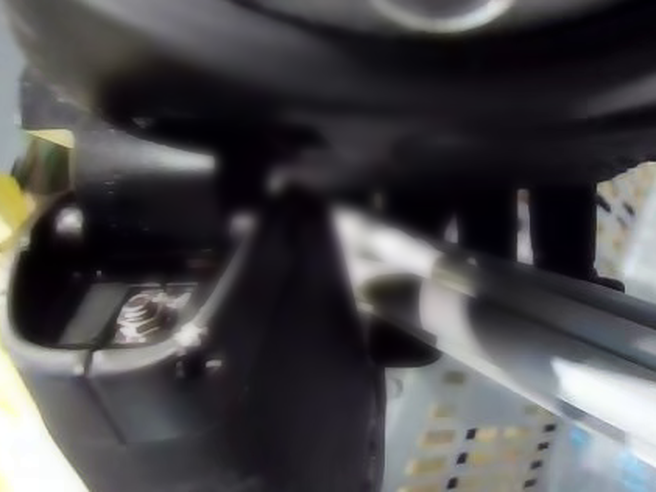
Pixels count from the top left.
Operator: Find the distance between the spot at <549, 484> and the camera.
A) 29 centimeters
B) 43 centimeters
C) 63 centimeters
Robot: A
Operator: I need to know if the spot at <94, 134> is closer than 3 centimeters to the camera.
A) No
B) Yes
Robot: A
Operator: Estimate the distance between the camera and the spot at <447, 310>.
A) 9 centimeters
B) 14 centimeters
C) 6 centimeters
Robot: A
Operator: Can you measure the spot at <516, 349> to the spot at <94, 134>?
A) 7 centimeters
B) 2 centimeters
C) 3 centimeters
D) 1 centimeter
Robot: A
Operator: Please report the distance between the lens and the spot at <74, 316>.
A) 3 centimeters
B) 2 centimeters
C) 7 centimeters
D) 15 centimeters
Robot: C
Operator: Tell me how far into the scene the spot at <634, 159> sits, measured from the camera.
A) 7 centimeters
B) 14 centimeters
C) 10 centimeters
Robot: A
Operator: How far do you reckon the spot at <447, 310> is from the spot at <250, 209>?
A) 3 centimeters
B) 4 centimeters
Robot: B
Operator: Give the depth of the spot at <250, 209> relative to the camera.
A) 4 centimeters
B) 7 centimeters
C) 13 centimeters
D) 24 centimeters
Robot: B
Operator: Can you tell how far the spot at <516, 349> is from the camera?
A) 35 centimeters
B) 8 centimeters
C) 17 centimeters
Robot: B
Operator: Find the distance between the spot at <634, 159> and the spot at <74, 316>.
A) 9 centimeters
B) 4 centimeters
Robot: A
